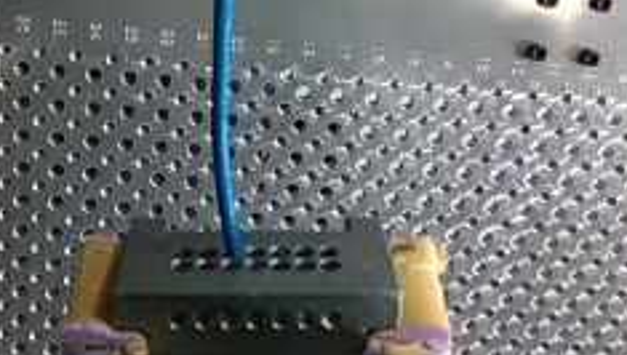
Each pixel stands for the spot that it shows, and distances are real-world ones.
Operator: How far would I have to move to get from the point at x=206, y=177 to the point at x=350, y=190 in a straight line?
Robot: 8.6 centimeters
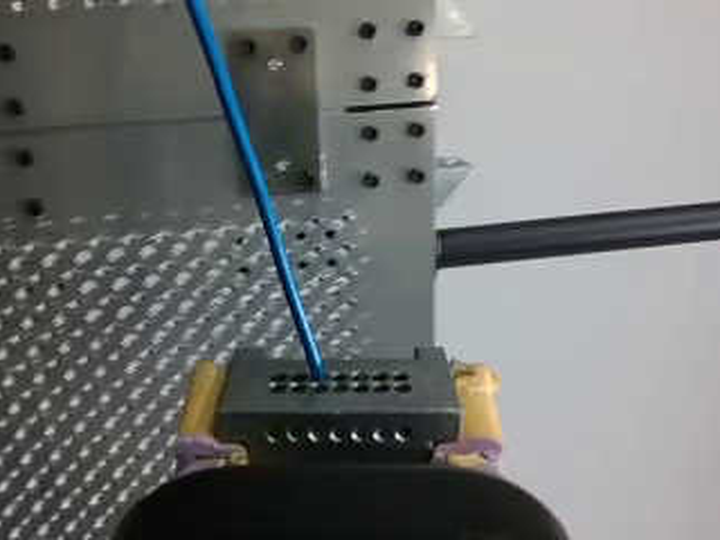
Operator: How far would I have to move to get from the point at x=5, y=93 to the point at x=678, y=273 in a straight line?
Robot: 49.2 centimeters
